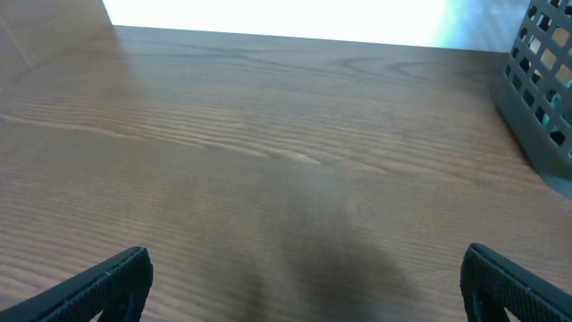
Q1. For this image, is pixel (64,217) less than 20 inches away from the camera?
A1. Yes

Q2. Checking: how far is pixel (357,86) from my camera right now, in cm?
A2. 44.1 centimeters

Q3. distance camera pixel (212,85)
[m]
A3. 0.447 meters

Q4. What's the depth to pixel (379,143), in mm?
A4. 346 millimeters

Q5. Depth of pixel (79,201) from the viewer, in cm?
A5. 28.6 centimeters

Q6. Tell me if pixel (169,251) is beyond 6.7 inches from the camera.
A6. Yes

